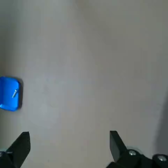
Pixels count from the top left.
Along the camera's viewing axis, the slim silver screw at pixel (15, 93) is 0.424 m out.
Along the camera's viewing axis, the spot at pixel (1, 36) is 0.440 m out.
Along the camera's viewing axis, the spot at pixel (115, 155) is 0.116 m out.
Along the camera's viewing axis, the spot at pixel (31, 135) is 0.434 m out.
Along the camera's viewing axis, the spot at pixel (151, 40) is 0.318 m out.
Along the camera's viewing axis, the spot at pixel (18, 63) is 0.428 m out.
